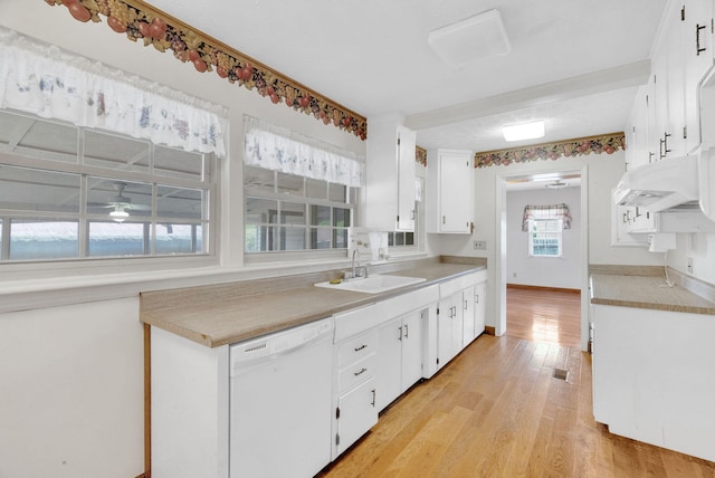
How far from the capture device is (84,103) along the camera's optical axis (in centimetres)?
145

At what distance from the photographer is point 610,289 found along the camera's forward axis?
2.41 metres

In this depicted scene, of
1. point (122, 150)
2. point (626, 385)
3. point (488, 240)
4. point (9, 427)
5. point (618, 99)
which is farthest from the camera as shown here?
point (488, 240)

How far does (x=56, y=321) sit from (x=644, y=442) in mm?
3176

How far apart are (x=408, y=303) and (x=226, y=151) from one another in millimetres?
1609

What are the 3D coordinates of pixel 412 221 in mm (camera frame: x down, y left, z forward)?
(-176, -561, 3346)

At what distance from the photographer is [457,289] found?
3.28 meters

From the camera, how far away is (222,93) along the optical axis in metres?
1.99

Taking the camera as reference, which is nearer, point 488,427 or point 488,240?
point 488,427

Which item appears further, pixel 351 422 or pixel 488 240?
pixel 488 240

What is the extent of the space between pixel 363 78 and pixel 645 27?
1.66 meters

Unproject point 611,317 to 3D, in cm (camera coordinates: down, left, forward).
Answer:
(49, -159, 206)

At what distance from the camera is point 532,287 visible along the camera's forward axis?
7.59 meters

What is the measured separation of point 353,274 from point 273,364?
1.40 m

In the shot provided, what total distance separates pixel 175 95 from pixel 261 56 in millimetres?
647

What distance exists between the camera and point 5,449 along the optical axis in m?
1.28

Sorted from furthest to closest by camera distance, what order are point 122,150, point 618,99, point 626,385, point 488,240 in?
point 488,240 > point 618,99 > point 626,385 > point 122,150

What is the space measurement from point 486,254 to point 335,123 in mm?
2560

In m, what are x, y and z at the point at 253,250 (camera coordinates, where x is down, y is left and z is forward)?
(0.08, 0.72, 2.29)

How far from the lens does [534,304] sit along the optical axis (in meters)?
6.03

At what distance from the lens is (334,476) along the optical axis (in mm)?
1715

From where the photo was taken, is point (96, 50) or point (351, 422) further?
point (351, 422)

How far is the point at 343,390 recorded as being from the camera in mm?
1846
